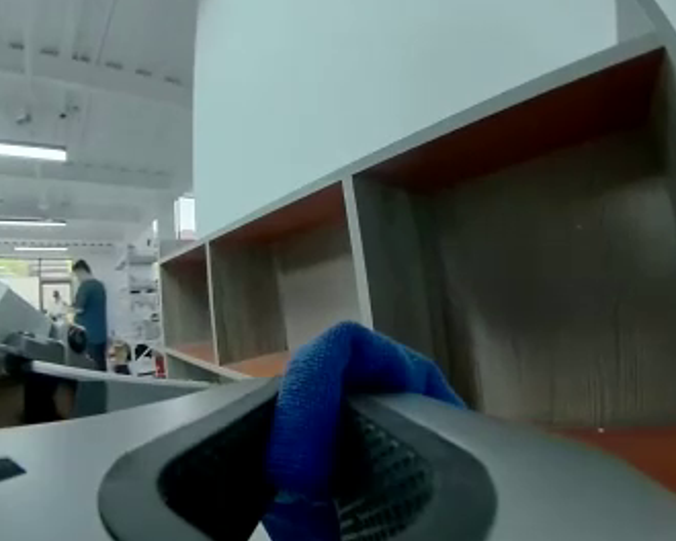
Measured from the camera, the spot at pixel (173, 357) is 0.690 metres away.
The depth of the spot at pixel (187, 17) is 1.442 metres.
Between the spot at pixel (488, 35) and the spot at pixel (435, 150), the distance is 0.208 metres.
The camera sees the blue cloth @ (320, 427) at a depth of 0.092 metres.
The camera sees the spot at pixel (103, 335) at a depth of 2.971 metres.
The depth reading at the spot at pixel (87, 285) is 2.862 metres.
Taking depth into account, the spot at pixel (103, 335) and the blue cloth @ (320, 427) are 3.961 metres apart.
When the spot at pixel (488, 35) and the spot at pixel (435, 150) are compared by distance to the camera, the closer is the spot at pixel (435, 150).
